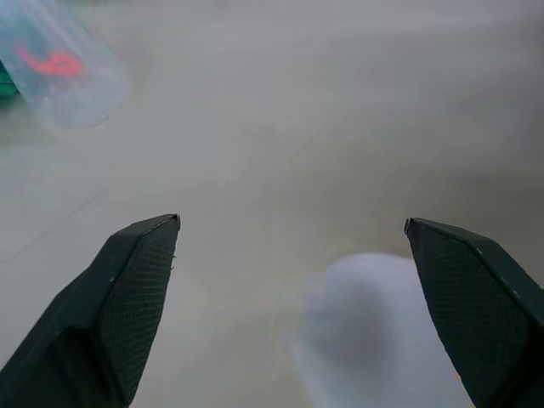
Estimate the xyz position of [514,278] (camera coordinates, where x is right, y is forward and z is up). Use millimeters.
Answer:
(47, 63, -14)

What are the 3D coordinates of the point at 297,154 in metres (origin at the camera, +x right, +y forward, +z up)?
(0.018, 0.228, 0.034)

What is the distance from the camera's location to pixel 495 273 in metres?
0.065

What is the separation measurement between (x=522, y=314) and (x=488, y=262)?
0.012 m

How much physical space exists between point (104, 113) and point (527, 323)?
336mm

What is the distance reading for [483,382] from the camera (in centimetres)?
6.7

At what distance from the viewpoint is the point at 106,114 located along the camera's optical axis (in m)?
0.307

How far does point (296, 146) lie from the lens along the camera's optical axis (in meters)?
0.232

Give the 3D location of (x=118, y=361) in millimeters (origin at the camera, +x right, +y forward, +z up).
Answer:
(-29, 63, -30)

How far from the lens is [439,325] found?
84mm

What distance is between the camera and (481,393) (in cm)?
6.8

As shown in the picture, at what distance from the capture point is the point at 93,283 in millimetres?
62

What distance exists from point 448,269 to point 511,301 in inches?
0.78

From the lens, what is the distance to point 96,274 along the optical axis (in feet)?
0.209

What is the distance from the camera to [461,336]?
74 mm

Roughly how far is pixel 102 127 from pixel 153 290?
0.875 ft
